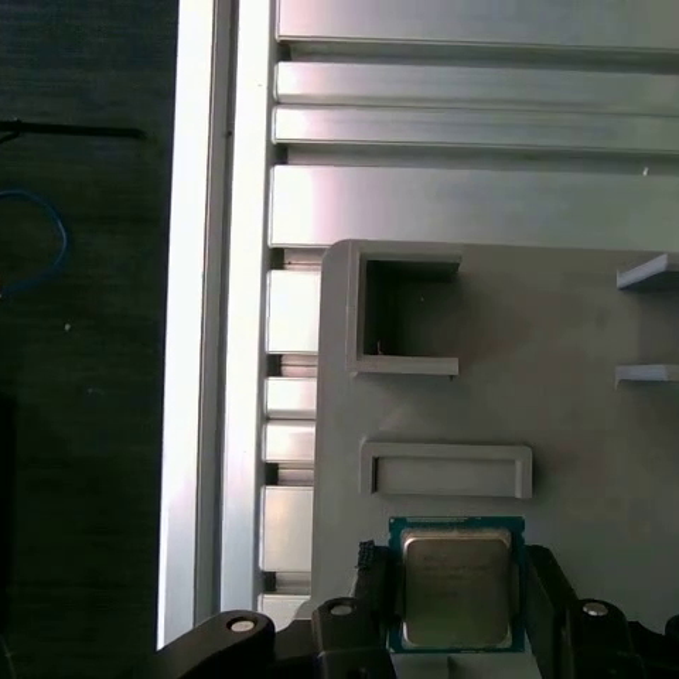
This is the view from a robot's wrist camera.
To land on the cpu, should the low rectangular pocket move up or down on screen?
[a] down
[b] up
[a] down
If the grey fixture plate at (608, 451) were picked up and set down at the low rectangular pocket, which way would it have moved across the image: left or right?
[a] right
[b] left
[b] left
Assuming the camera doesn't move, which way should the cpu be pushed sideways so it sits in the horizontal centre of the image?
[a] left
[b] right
[a] left
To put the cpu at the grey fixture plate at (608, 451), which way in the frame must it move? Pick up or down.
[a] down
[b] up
[b] up
